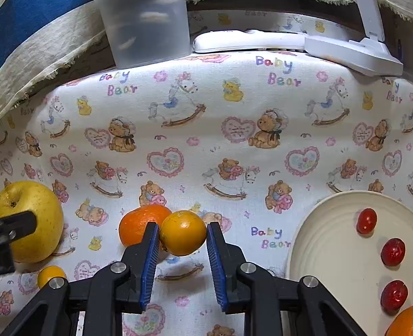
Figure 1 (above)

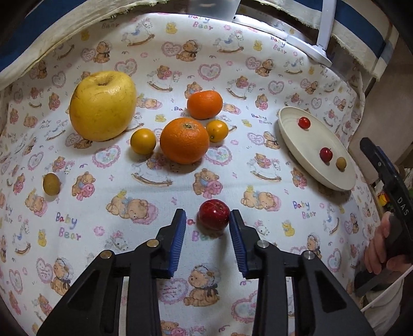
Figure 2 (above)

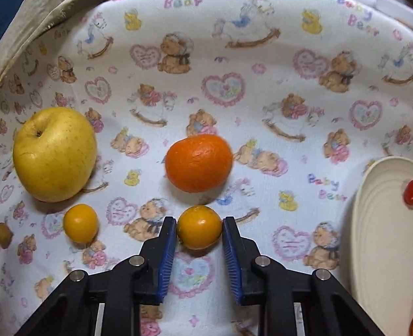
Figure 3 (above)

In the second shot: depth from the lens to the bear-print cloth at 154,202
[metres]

0.140 m, roughly.

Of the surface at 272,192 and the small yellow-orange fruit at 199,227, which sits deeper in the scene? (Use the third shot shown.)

That's the surface at 272,192.

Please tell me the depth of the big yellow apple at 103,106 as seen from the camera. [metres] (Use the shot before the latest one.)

The camera is 0.123 m from the big yellow apple at 103,106.

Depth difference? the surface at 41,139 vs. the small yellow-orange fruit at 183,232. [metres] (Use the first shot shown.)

The surface at 41,139 is farther by 0.074 m.

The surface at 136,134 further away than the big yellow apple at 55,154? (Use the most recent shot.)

Yep

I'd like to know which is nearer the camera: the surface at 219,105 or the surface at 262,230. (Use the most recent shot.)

The surface at 262,230 is the nearer one.

